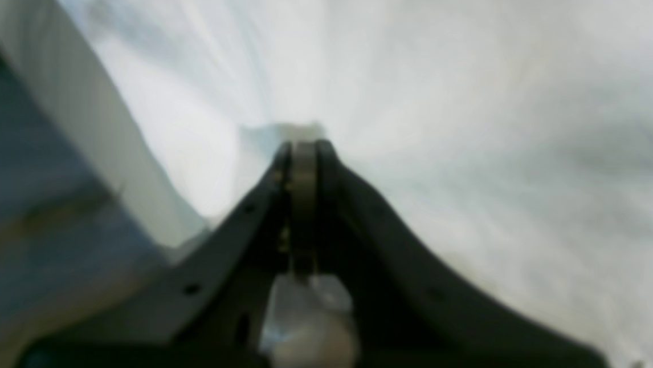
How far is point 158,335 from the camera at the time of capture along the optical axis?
0.153 ft

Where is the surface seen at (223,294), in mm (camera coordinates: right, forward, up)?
(-20, 59, -21)

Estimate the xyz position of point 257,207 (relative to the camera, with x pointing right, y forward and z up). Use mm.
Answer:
(-19, 84, -6)

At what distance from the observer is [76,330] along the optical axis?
4.7cm

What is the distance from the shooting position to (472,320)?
0.174 ft

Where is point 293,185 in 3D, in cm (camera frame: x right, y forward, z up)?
(-1.0, 9.2, 0.0)

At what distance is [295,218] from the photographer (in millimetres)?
94

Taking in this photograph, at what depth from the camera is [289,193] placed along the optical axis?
0.092 m

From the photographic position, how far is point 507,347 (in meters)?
0.048

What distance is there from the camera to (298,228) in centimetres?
9.5

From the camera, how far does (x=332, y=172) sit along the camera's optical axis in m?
0.095

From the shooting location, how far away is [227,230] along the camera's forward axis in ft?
0.248

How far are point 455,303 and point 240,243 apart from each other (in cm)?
4.5
